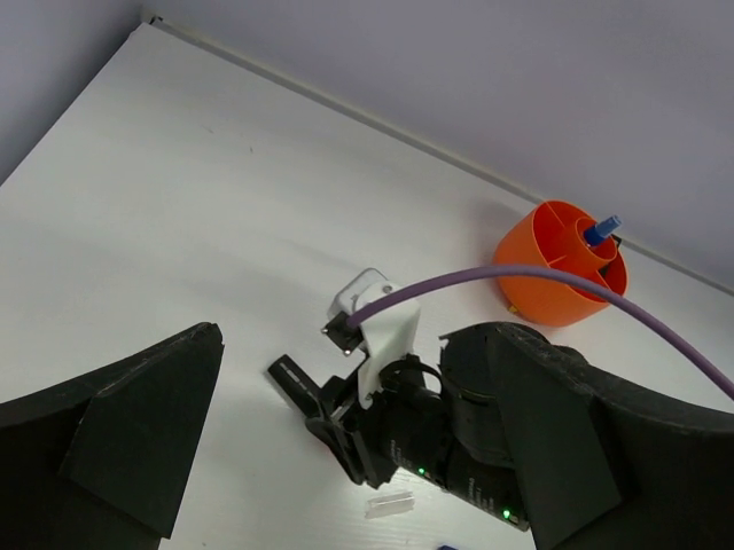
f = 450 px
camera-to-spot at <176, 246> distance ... 42.7 cm
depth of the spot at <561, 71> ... 58.2 cm
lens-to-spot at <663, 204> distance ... 73.7 cm
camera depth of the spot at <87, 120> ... 45.1 cm
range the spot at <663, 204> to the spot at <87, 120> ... 82.6 cm
